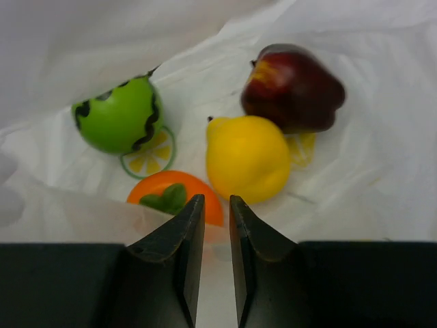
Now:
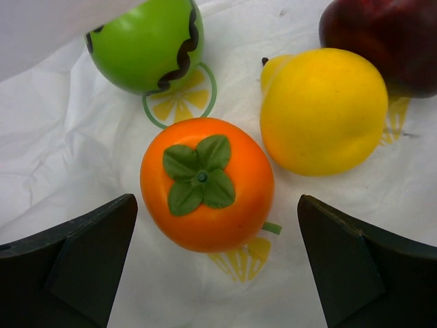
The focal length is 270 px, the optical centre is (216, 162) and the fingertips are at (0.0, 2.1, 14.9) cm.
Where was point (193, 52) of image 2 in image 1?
[156, 122]
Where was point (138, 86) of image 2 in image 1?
[117, 150]
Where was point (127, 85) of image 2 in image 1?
[107, 150]
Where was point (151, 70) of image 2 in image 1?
[125, 138]
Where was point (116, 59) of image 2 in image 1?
[98, 133]
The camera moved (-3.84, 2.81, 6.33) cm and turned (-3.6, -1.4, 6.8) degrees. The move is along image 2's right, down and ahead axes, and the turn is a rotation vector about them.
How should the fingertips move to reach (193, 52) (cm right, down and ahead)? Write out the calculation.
In image 1: (156, 122)
Lens distortion: small
With the camera's turn undone = (156, 122) rotated by (3.6, 1.4, -6.8) degrees = (157, 112)
Shift in y = 112 - 52 = 60 px
Pixels from centre = 112 - 162 = -50 px
Depth = (focal length * move down - pixels from centre * move ahead) / shift = (270 * 2.81 - (-50) * 6.33) / 60 = (758.7 - (-316.5)) / 60 = 1075.2 / 60 = 17.9 cm
Right of the camera = (x - centre x) * depth / focal length = (193 - 216) * 17.9 / 270 = -1.5 cm
Down from the camera = (y - centre y) * depth / focal length = (52 - 162) * 17.9 / 270 = -7.3 cm
Offset = (right, down, depth) - fingertips = (-1.5, -7.3, 17.9) - (0.0, 2.1, 14.9) = (-1.5, -9.4, 3.0) cm
Would closing now pinch that exact spot? no
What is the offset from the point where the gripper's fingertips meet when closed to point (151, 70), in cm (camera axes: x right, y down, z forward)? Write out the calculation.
In image 1: (125, 138)
Lens distortion: small
With the camera's turn undone = (125, 138) rotated by (3.6, 1.4, -6.8) degrees = (129, 132)
Shift in y = 132 - 70 = 62 px
Pixels from centre = 132 - 162 = -30 px
Depth = (focal length * move down - pixels from centre * move ahead) / shift = (270 * 2.81 - (-30) * 6.33) / 62 = (758.7 - (-189.9)) / 62 = 948.6 / 62 = 15.3 cm
Right of the camera = (x - centre x) * depth / focal length = (151 - 216) * 15.3 / 270 = -3.7 cm
Down from the camera = (y - centre y) * depth / focal length = (70 - 162) * 15.3 / 270 = -5.2 cm
Offset = (right, down, depth) - fingertips = (-3.7, -5.2, 15.3) - (0.0, 2.1, 14.9) = (-3.7, -7.3, 0.4) cm
Would closing now pinch that exact spot? no
